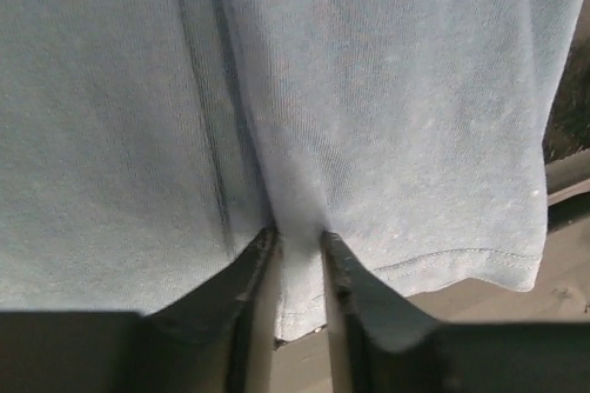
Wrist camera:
Need to know: does aligning with the grey-blue cloth @ (167, 77) require a leftward move of the jaws? Answer yes or no. Yes
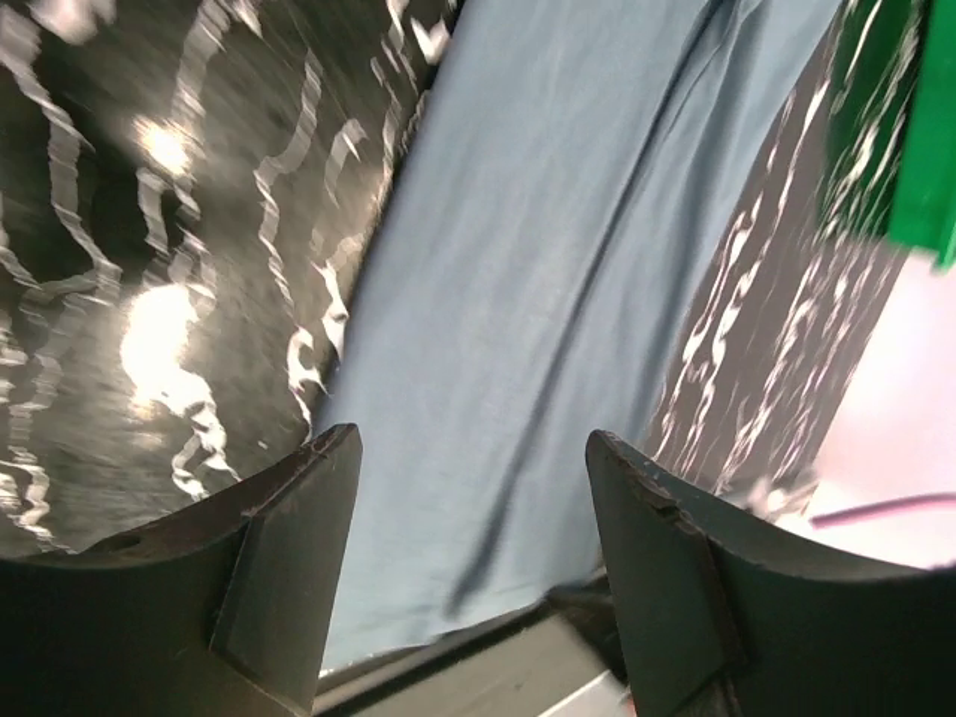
Need to know: does aligning with the grey-blue cloth @ (592, 135) require a leftward move of the jaws? Answer yes or no. No
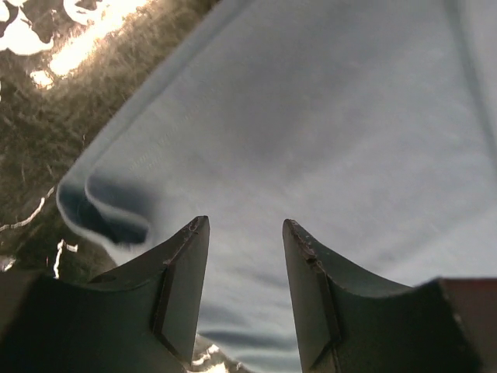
Need to know: does aligning with the grey-blue cloth @ (337, 116) require a leftward move of the jaws? Answer yes or no. No
